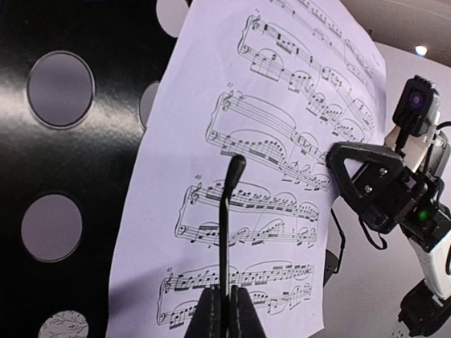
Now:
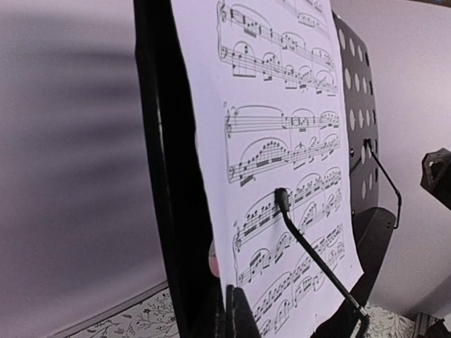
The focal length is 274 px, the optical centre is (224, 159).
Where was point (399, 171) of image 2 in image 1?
[344, 212]
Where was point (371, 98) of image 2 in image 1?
hidden
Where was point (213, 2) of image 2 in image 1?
moved
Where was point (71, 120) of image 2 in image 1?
hidden
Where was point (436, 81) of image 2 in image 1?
hidden
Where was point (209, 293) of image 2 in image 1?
on the gripper
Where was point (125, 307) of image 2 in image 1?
hidden
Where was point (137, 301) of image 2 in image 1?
hidden
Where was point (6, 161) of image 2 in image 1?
out of view
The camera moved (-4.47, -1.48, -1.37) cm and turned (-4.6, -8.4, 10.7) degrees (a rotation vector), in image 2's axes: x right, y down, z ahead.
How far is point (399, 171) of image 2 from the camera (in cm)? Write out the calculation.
In image 1: (344, 212)
Lens distortion: too large to triangulate
Estimated depth: about 68.4 cm
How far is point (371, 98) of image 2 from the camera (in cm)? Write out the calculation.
In image 1: hidden, so can't triangulate
Estimated depth: about 34.0 cm
